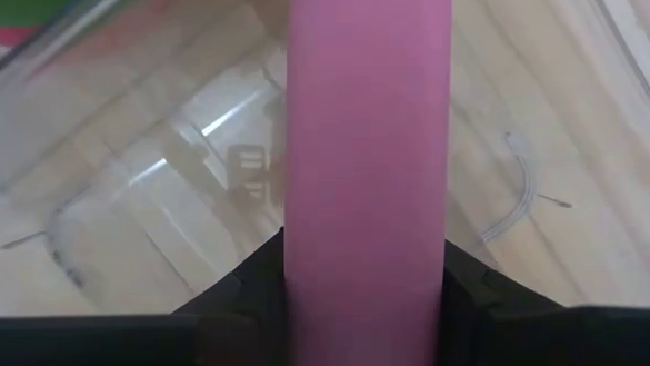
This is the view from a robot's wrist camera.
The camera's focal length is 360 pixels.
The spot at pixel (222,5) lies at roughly 6.5 inches from the camera.
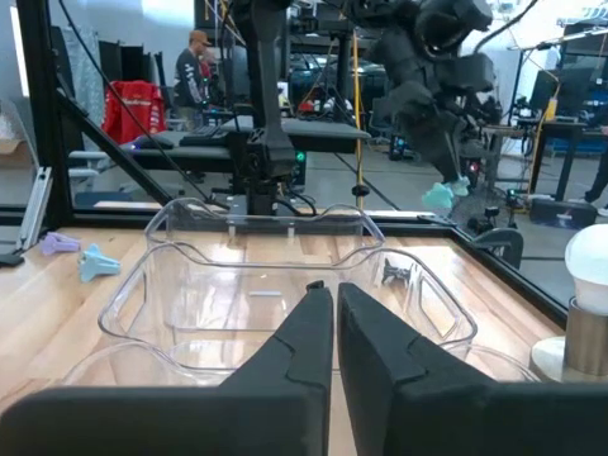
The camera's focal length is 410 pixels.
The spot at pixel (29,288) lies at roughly 20.2 inches from the camera.
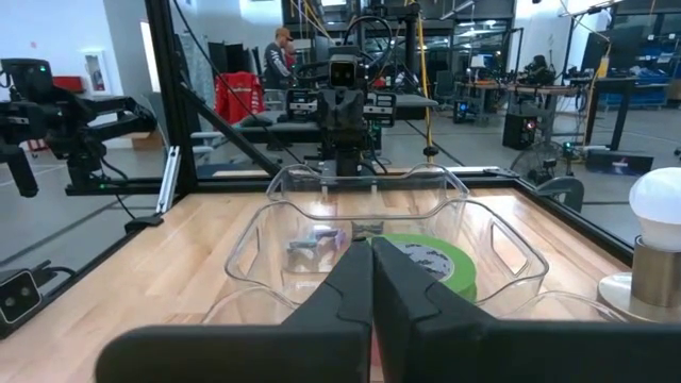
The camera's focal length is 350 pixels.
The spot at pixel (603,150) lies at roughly 134.2 inches from the camera.
